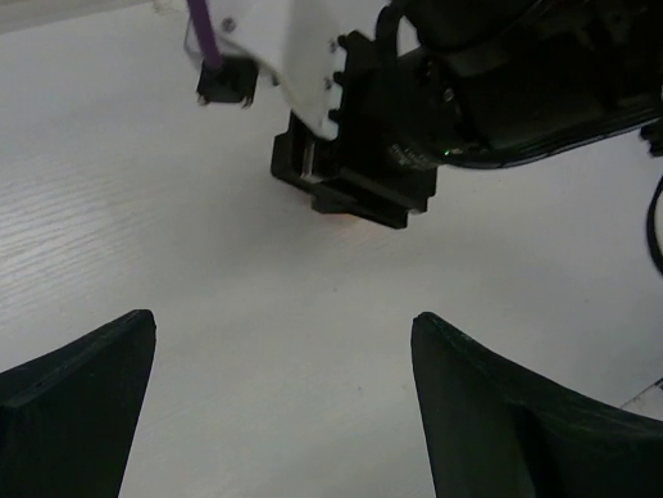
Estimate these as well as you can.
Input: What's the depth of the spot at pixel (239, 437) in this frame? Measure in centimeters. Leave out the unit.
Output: 32.4
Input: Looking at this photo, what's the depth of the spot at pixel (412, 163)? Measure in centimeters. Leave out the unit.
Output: 24.2
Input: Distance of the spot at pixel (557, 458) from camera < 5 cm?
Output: no
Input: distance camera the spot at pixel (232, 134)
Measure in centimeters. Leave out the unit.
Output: 36.6
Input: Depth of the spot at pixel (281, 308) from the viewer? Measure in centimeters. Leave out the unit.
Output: 35.2
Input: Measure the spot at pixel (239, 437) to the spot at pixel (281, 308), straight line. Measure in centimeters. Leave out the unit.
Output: 9.0
